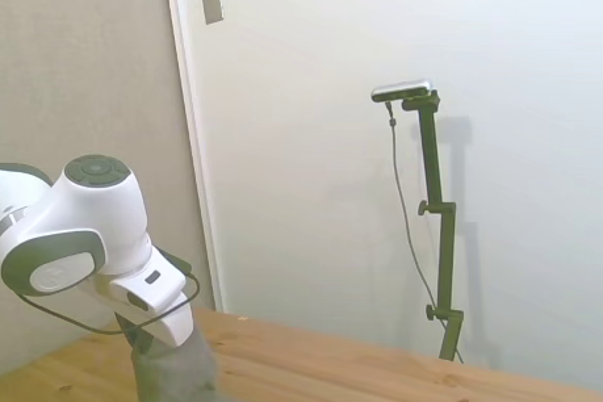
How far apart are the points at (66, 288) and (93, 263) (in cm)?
4.1
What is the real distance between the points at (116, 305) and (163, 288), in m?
0.119
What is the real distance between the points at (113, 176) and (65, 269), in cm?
11.4
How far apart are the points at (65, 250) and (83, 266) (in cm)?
3.2
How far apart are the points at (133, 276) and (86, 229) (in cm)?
10.3
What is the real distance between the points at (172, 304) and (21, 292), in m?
0.182
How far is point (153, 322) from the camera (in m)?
0.689
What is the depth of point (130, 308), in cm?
70.3
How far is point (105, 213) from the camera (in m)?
0.564
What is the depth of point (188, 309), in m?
0.679
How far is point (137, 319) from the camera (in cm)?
71.4
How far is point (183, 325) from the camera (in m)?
0.678
